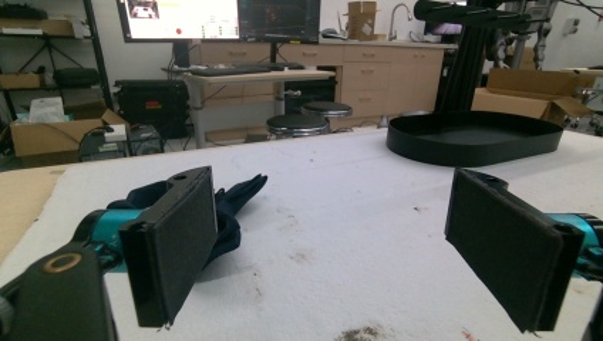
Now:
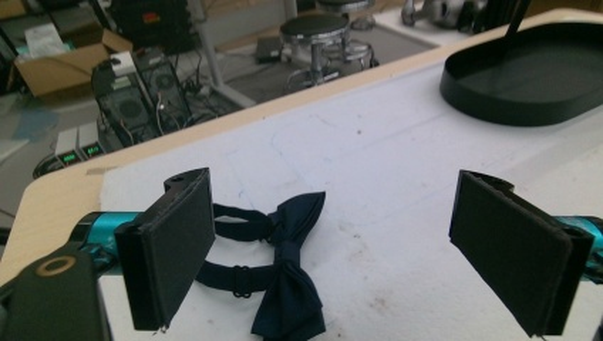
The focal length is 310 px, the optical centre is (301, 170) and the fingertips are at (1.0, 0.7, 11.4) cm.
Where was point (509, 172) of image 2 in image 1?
[434, 189]
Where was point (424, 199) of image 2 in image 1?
[357, 199]
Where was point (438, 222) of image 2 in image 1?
[366, 213]
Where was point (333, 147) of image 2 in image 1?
[286, 166]
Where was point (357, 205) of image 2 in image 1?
[297, 198]
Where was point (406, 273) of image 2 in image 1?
[329, 240]
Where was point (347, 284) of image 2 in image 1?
[273, 244]
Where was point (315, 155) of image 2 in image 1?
[268, 169]
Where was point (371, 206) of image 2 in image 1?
[309, 200]
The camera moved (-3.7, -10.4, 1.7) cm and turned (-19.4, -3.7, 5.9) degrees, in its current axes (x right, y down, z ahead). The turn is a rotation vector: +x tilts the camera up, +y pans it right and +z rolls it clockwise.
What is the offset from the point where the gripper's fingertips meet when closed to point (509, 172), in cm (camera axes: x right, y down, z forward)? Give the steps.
Same point in image 1: (434, 189)
Lens distortion: small
Corrected for the turn = (434, 189) rotated by (19.4, 3.7, -5.9) degrees = (461, 64)
Shift in y = 64 - 172 = -108 px
Pixels from centre = 64 - 170 = -106 px
Depth = (focal length * move down - pixels from centre * move ahead) / shift = (310 * (-10.4) - (-106) * 1.7) / (-108) = (-3224 - (-180.2)) / (-108) = -3043.8 / (-108) = 28.2 cm
Right of the camera: about 19.2 cm
Down from the camera: about 0.2 cm
From the fingertips = (right, down, depth) - fingertips = (19.2, 0.2, 28.2) - (1.0, 0.7, 11.4) = (18.2, -0.5, 16.8) cm
Would the fingertips close on that exact spot? no
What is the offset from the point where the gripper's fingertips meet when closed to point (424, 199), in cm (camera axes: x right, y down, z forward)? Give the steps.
Same point in image 1: (357, 199)
Lens distortion: small
Corrected for the turn = (357, 199) rotated by (19.4, 3.7, -5.9) degrees = (377, 85)
Shift in y = 85 - 199 = -114 px
Pixels from centre = 85 - 170 = -85 px
Depth = (focal length * move down - pixels from centre * move ahead) / shift = (310 * (-10.4) - (-85) * 1.7) / (-114) = (-3224 - (-144.5)) / (-114) = -3079.5 / (-114) = 27.0 cm
Right of the camera = (x - centre x) * depth / focal length = (424 - 301) * 27.0 / 310 = 10.7 cm
Down from the camera = (y - centre y) * depth / focal length = (199 - 170) * 27.0 / 310 = 2.5 cm
From the fingertips = (right, down, depth) - fingertips = (10.7, 2.5, 27.0) - (1.0, 0.7, 11.4) = (9.7, 1.8, 15.6) cm
Would the fingertips close on that exact spot? no
